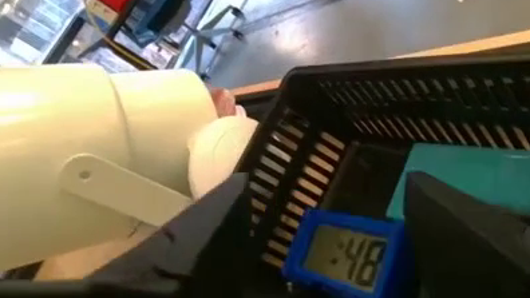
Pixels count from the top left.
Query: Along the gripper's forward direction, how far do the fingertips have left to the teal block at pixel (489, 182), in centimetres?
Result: about 3.4 cm
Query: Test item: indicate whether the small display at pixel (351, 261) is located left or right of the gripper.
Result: right
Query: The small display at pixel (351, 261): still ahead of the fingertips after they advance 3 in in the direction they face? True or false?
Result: false
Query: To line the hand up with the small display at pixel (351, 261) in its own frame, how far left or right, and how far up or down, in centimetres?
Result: right by 1.1 cm and down by 5.8 cm
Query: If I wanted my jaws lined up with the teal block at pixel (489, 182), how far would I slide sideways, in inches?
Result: right by 2.2 in
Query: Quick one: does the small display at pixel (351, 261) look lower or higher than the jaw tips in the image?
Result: lower
